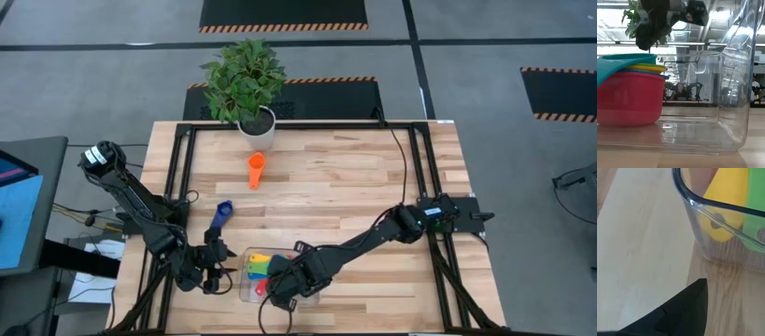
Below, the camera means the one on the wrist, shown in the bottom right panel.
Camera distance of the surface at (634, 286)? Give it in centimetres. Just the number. 19.0
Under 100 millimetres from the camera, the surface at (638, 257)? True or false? False
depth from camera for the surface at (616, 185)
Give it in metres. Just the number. 0.229
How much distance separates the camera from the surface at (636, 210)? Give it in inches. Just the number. 8.6
